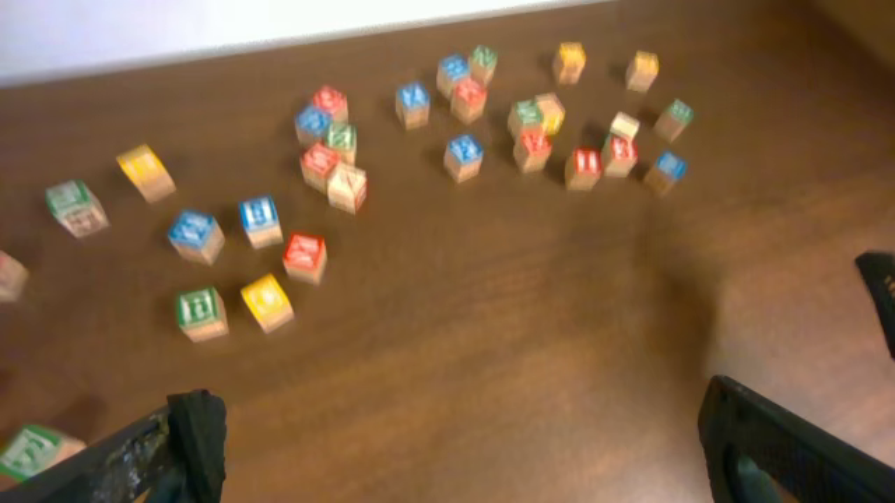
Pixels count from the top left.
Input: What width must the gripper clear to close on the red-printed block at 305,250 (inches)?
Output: Around 1.3in.
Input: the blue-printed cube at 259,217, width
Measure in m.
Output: Around 0.031m.
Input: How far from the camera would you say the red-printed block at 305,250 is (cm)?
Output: Around 41.6cm.
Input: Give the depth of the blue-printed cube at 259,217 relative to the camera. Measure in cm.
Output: Around 42.6cm.
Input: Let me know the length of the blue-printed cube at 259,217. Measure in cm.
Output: Around 4.5cm.
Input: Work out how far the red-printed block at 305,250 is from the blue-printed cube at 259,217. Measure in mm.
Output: Around 57mm.
